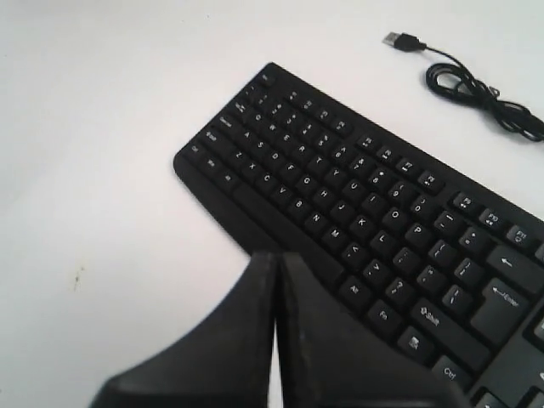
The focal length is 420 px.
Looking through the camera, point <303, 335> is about 73 mm away.
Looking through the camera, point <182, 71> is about 467 mm away.
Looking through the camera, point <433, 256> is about 281 mm away.
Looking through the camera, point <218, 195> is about 361 mm away.
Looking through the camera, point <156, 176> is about 405 mm away.
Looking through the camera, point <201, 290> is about 337 mm away.
